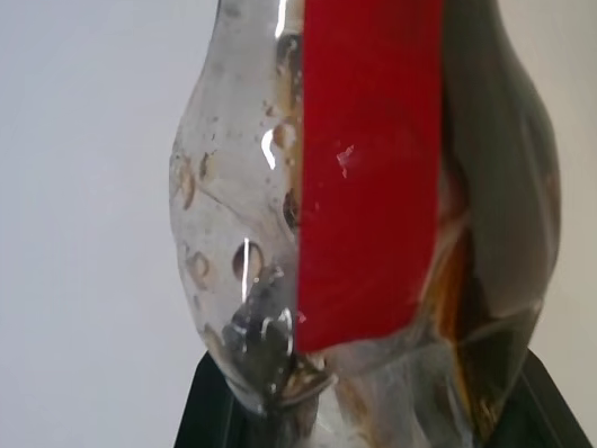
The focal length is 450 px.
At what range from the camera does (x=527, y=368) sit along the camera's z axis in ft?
0.24

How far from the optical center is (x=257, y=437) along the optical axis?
0.213 ft

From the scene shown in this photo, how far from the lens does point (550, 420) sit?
65 mm

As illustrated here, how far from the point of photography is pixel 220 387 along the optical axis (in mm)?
70

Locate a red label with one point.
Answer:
[370,179]

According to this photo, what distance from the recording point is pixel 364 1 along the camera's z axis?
0.06 meters

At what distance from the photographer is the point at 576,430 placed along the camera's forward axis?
0.214 ft

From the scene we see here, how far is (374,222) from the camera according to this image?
0.194 feet
